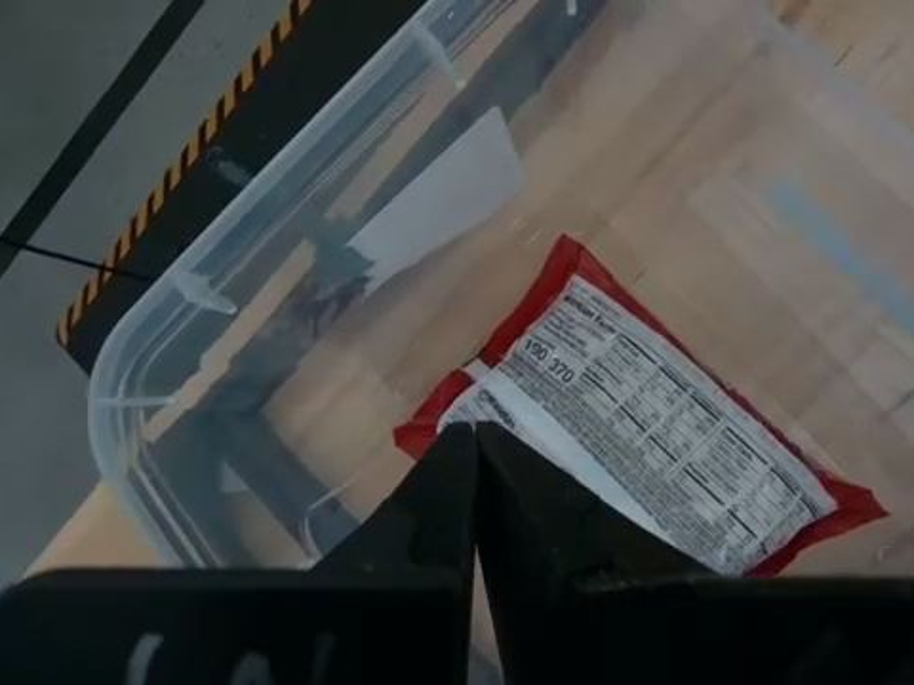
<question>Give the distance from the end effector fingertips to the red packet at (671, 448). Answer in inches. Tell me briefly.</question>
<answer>The red packet at (671, 448) is 6.1 inches away.</answer>
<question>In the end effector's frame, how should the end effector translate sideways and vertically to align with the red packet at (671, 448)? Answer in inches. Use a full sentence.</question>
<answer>It's 3.3 inches to the right and 2.4 inches down in the gripper's frame.</answer>
